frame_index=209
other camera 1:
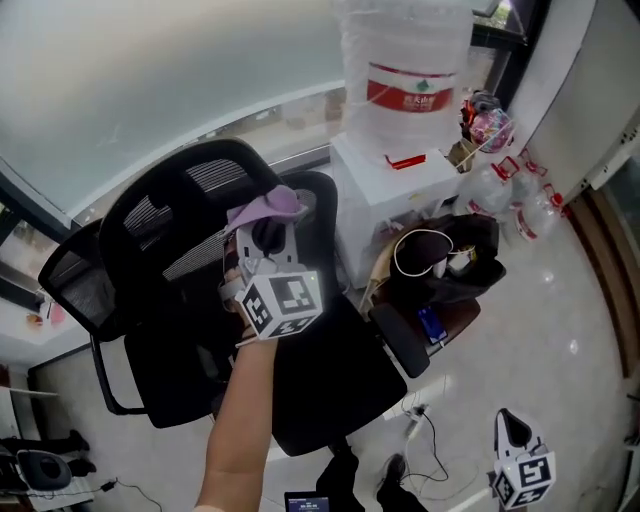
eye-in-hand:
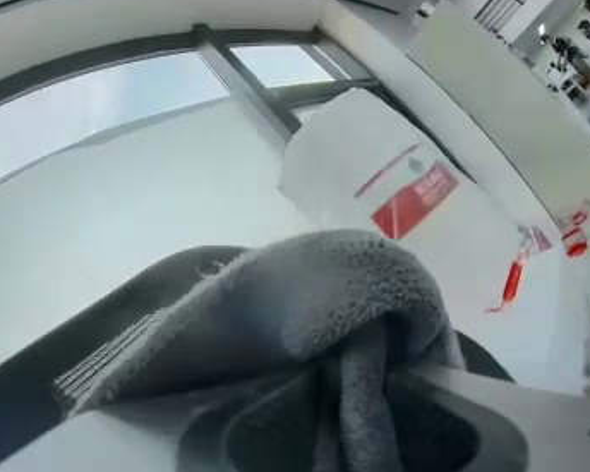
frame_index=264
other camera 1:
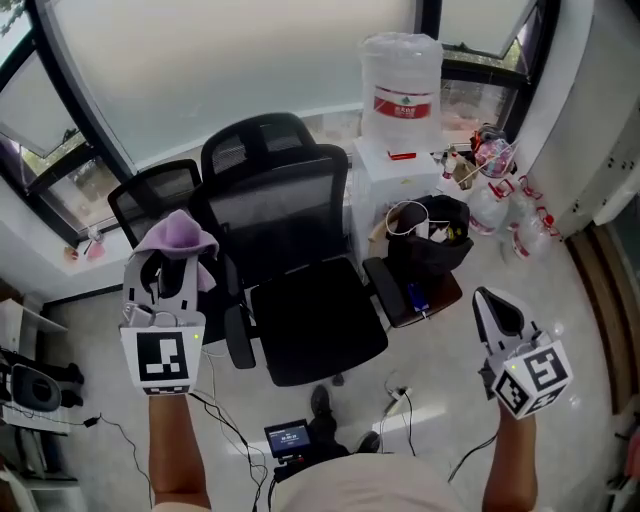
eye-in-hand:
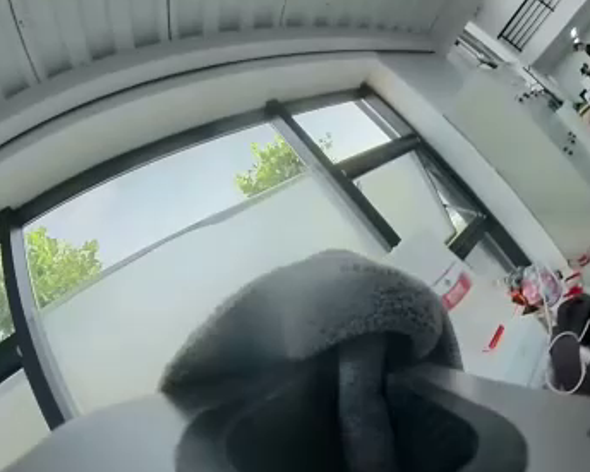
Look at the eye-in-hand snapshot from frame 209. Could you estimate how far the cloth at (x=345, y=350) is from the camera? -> 8.9 cm
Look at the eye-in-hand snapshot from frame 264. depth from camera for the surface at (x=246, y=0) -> 120.1 cm
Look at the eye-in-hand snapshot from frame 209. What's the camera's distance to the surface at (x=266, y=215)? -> 93.8 cm
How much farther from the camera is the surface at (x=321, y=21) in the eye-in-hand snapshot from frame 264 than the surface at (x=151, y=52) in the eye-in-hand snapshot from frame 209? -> 44.2 cm
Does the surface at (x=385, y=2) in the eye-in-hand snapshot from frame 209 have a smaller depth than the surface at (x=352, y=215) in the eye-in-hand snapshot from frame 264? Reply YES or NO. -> NO
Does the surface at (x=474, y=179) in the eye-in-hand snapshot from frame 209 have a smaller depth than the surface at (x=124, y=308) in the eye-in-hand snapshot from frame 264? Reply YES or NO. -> NO
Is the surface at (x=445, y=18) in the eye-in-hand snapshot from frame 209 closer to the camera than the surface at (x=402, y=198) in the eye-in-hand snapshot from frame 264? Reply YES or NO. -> YES
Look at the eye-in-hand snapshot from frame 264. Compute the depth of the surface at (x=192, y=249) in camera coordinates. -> 121.3 cm
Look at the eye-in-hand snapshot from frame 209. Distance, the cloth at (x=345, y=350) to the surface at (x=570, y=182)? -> 166.8 cm
